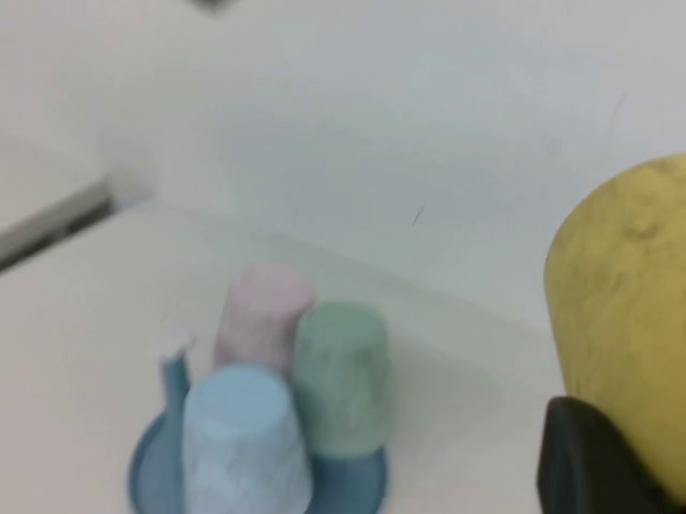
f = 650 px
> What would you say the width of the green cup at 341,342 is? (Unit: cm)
6.3 cm
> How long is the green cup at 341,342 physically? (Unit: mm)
108 mm
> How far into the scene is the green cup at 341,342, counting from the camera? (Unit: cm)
39.9 cm
